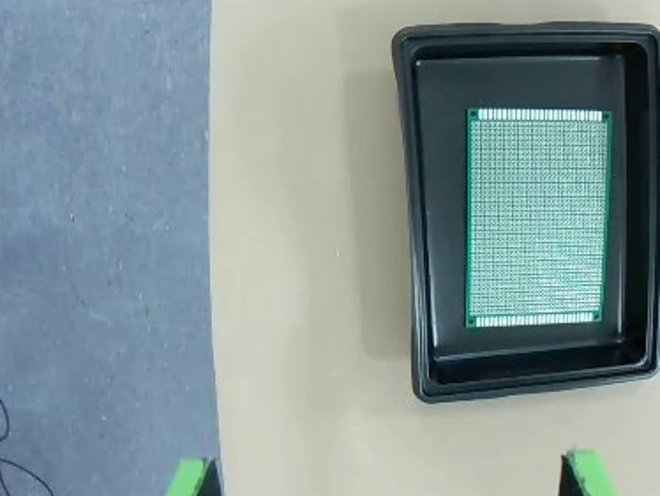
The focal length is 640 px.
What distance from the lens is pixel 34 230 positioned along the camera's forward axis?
1270 mm

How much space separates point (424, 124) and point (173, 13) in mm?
993

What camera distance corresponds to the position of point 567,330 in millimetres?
341

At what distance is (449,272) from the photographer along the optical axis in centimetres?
33.7

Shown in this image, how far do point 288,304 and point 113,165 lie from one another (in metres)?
0.996

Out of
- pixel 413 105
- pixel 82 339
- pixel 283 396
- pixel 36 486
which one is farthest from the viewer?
pixel 36 486

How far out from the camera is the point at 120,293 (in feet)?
4.228

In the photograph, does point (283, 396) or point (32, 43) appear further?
point (32, 43)

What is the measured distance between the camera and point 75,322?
1.311 metres

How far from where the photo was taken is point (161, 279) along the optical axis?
1275mm

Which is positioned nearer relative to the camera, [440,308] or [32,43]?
[440,308]

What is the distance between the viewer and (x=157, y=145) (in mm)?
1217

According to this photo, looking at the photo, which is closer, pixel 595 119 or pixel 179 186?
pixel 595 119

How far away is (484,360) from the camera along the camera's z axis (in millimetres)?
340

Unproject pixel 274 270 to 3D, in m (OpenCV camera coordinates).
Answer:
(-0.030, 0.012, 0.344)

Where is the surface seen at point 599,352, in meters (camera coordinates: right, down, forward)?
(0.151, 0.059, 0.333)

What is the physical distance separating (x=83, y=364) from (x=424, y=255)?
1.212 m

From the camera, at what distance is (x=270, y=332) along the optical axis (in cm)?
35.1

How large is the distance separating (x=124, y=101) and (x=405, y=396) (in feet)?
3.386

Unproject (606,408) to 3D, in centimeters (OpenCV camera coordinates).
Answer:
(16.7, 9.8, 35.2)

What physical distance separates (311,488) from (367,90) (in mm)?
237

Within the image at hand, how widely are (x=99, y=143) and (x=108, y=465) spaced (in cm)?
74.0

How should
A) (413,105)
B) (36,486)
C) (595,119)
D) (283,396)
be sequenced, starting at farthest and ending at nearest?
(36,486) > (283,396) > (595,119) > (413,105)
